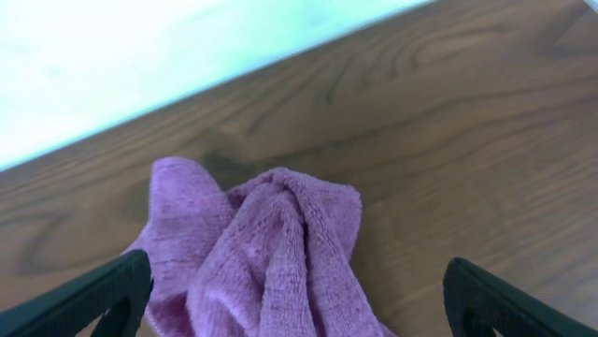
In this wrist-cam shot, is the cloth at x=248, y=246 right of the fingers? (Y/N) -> N
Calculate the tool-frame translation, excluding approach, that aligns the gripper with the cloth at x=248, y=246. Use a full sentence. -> Aligning the claw with the cloth at x=248, y=246 in the gripper frame takes 0.028 meters left and 0.041 meters down.
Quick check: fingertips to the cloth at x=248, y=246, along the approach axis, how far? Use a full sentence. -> The remaining forward travel before the fingers are even with the cloth at x=248, y=246 is 0.066 meters.
